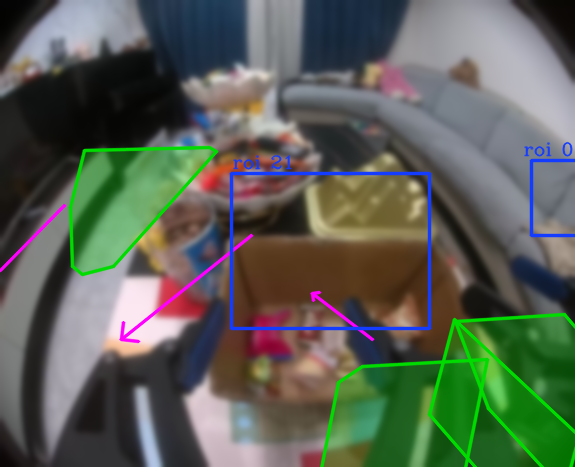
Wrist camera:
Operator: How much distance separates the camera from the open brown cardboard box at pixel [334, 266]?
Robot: Approximately 24.4 centimetres
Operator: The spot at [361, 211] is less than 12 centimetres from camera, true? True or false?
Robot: False
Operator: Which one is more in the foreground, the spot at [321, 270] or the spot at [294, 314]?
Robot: The spot at [321, 270]
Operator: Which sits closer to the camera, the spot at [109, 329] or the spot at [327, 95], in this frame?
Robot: The spot at [109, 329]
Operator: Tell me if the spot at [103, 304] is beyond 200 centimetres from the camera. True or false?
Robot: False
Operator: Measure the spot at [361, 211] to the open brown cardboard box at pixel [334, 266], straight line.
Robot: Approximately 9.4 centimetres
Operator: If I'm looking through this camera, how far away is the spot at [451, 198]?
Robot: Approximately 86.7 centimetres
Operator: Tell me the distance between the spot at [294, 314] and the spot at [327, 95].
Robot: Approximately 169.1 centimetres
